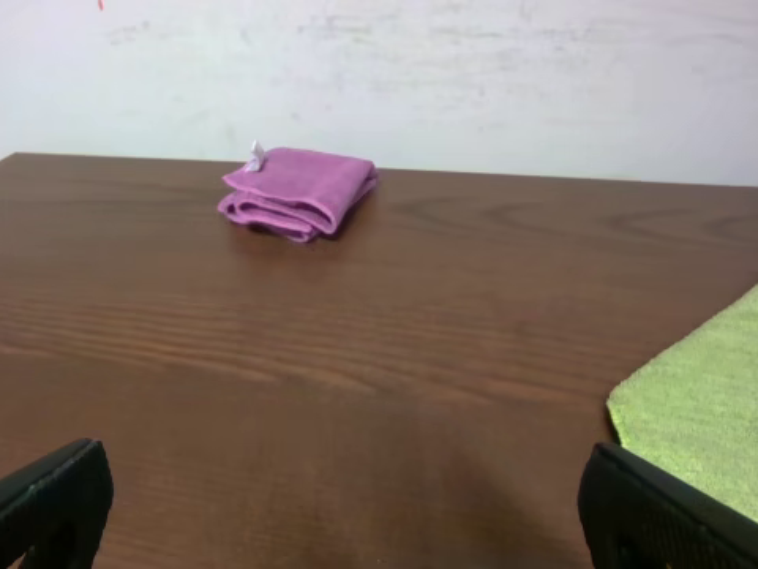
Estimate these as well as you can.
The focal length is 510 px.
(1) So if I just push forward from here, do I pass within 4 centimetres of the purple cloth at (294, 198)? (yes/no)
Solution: No.
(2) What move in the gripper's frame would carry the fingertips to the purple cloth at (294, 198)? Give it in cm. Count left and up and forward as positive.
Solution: [+4.2, -5.8, +36.8]
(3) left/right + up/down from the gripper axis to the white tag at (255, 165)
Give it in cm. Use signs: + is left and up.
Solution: [+8.6, -4.3]
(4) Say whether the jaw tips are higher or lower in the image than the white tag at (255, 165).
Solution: Lower.
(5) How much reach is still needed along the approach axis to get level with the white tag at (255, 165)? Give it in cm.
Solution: 43.0
